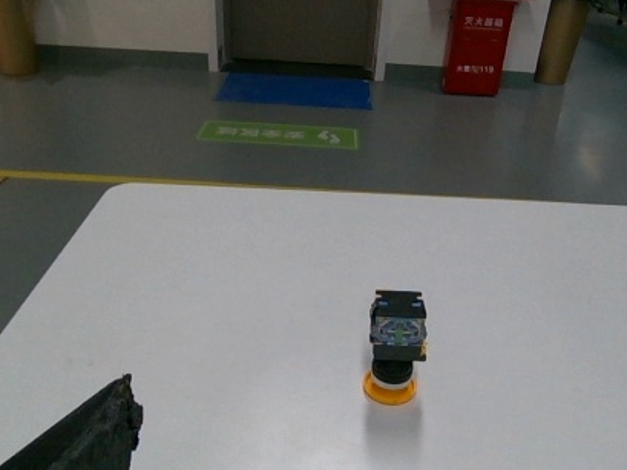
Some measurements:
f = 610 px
Input: what depth is the surface at (238,460) at
(Unit: cm) Leave out the unit.
Output: 36.7
Input: dist the surface at (177,303) to the surface at (226,437)? (Unit: cm) Leave out the unit.
Output: 16.9
Input: Tell me how far into the scene the surface at (318,371) sits, measured from the camera. (Unit: cm) Leave out the unit.
Output: 44.8
